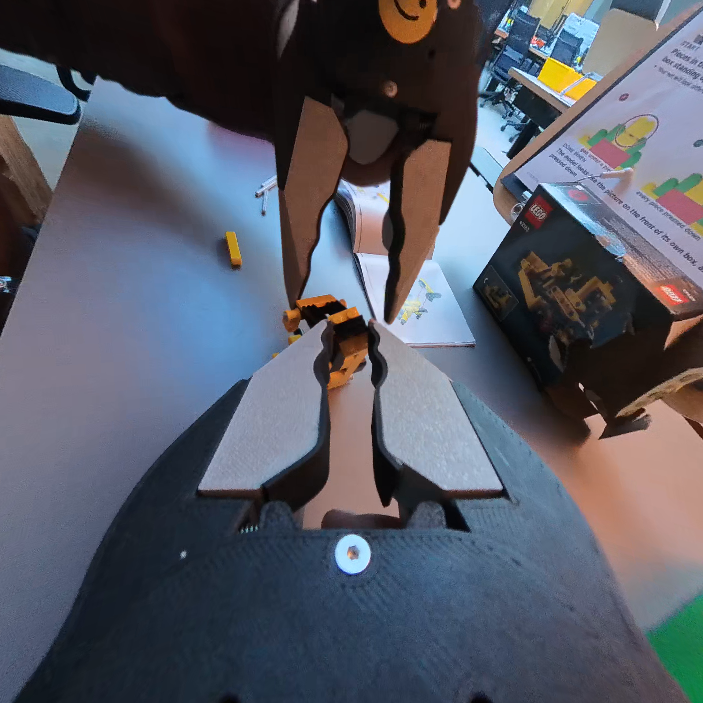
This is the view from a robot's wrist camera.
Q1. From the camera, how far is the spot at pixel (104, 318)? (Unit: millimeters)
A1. about 196 millimeters

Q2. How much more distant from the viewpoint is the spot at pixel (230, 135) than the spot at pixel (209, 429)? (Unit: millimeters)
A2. about 297 millimeters

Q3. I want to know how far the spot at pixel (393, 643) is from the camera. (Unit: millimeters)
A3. about 41 millimeters

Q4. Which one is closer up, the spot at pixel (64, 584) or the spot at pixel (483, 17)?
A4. the spot at pixel (64, 584)

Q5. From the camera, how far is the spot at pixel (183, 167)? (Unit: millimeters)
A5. about 310 millimeters

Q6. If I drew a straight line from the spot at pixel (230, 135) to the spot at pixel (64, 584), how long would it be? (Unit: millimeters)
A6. about 450 millimeters

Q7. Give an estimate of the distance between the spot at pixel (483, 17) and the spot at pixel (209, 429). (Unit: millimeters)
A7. about 1689 millimeters

